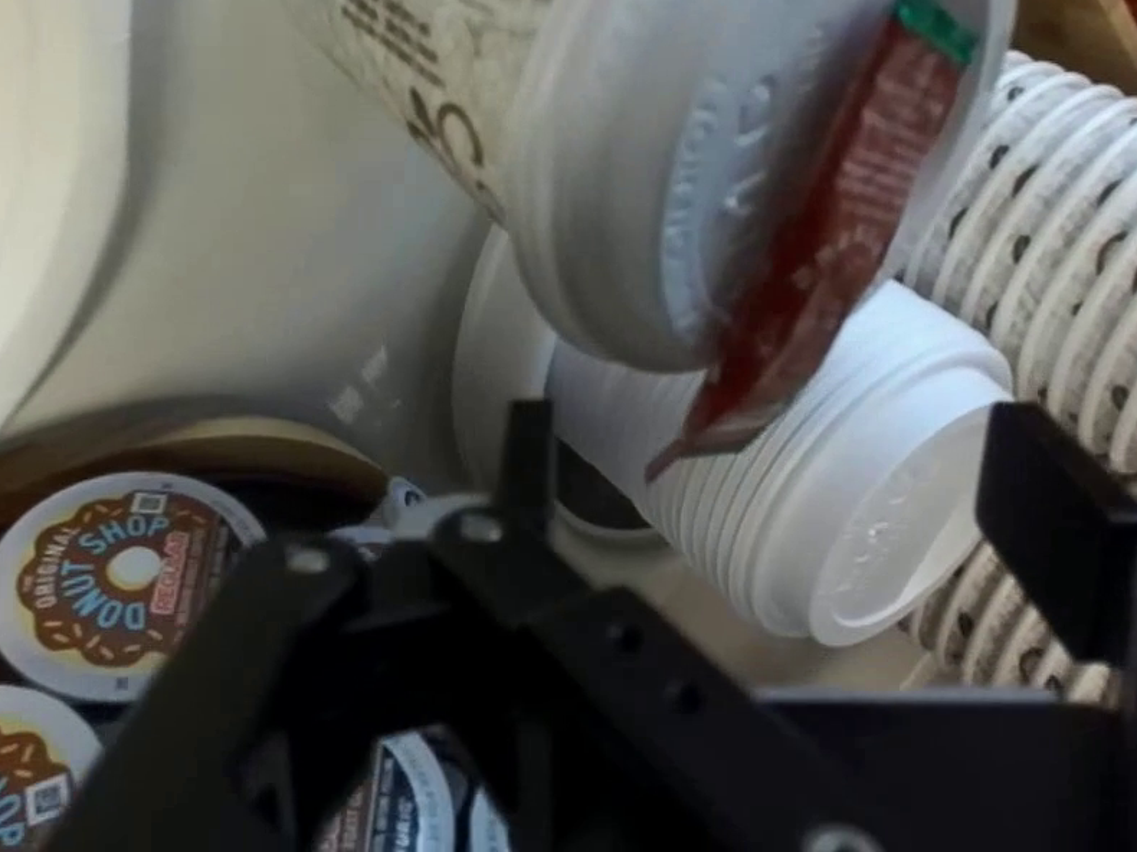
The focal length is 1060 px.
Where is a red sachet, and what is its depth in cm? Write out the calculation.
Position in the image: (823, 230)
Edges: (722, 452), (948, 11)
Size in pixels = √((948 - 722)² + (452 - 11)²) = 496 px
Real size ≈ 7.5 cm
Depth = focal length × real size / size in pixels = 1060 × 7.5 / 496 = 16.0 cm
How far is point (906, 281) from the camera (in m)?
0.292
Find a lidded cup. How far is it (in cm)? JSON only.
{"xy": [492, 19], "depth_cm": 14.4}
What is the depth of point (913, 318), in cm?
24.9
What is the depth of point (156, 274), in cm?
22.7
